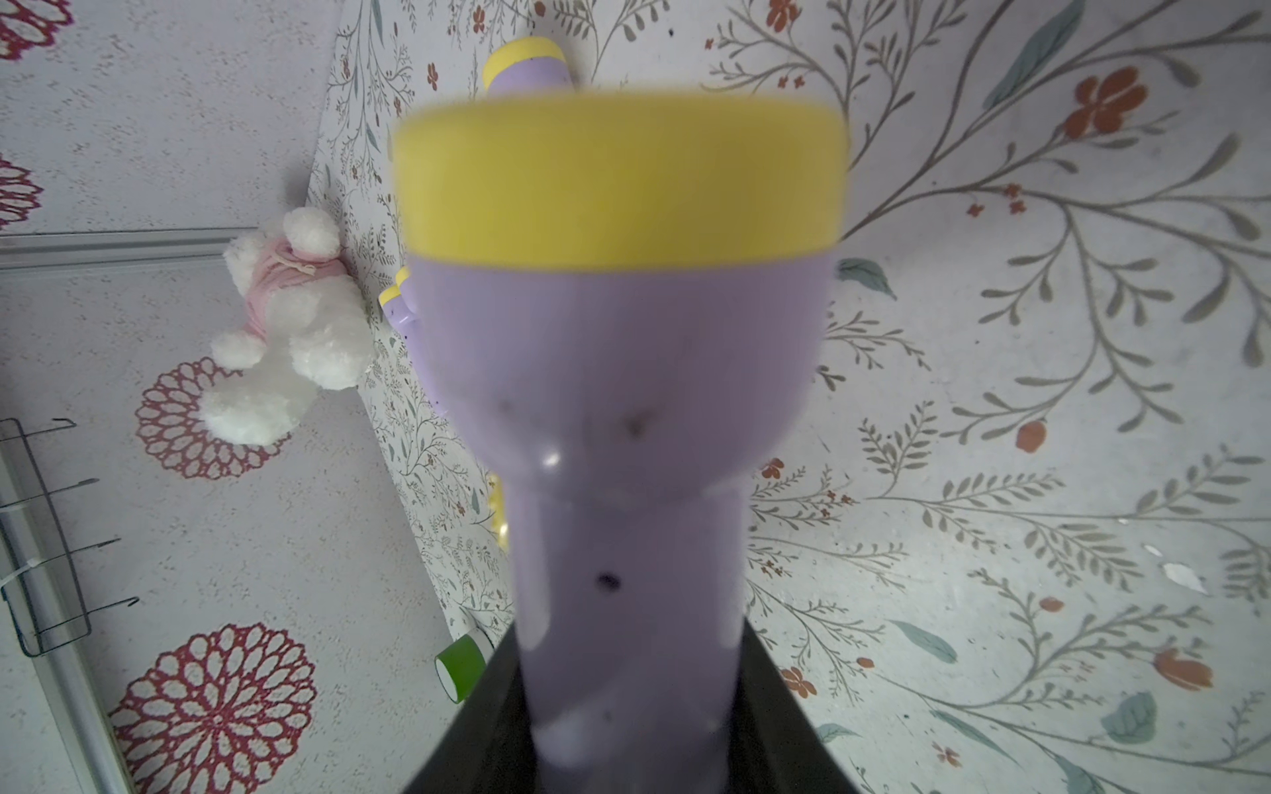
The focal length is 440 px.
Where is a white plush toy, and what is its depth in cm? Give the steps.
Position in the image: (302, 343)
Edge pixels: (276, 441), (313, 207)
Size in the image = √((313 - 276)² + (441 - 207)²) = 237 px
Real size ≈ 25.3 cm
Depth = focal length × real size / size in the image = 440 × 25.3 / 237 = 47.0 cm
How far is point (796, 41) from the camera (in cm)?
17.0
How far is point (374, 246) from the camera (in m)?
0.509
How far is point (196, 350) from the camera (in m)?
0.651
